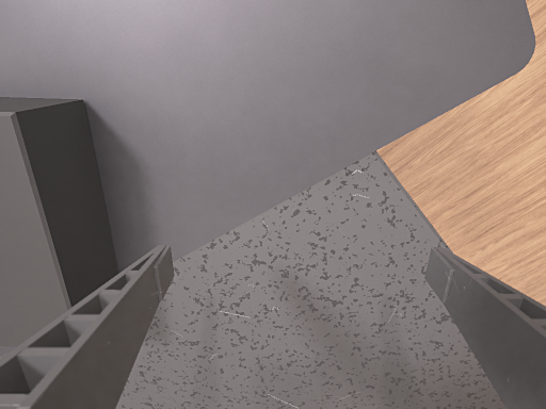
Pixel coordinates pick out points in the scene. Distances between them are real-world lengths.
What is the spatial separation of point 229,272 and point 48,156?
0.370ft

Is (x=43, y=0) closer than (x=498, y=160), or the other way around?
(x=43, y=0)

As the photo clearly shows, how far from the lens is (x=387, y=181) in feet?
0.572

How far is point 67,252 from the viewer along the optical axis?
153mm

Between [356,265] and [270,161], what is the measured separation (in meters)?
0.083

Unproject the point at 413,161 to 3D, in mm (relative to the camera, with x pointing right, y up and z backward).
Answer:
(354, 109, -818)

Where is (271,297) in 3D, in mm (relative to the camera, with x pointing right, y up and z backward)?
(-1, -60, -209)

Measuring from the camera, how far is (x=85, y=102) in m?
0.163

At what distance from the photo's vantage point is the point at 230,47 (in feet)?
0.493

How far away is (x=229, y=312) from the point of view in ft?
0.706

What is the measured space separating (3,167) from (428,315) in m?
0.239

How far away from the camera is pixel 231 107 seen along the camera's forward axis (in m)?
0.161

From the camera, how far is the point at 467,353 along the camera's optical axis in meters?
0.222

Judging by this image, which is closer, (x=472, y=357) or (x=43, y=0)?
(x=43, y=0)

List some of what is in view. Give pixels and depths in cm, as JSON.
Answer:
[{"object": "block", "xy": [48, 215], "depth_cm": 14.0}]

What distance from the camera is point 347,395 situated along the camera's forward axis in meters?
0.244

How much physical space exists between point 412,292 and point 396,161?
2.218 ft

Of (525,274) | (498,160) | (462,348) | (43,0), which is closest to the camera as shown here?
(43,0)
